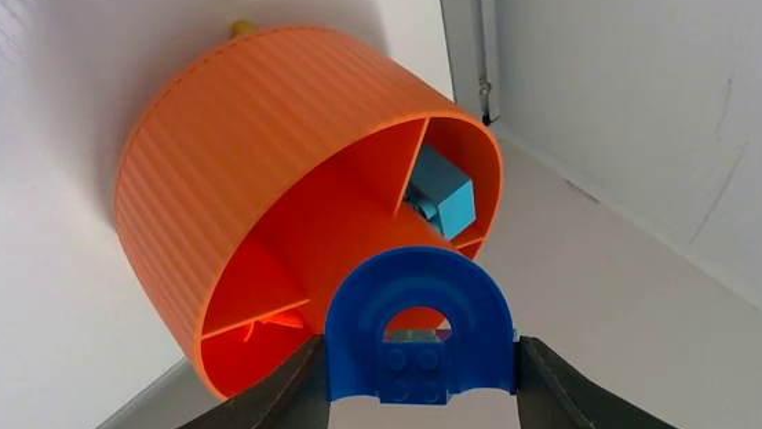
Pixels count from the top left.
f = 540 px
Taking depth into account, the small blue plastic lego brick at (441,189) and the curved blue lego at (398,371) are 11.5 cm apart.
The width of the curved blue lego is 4.5 cm.
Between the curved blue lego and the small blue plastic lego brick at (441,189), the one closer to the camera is the curved blue lego.
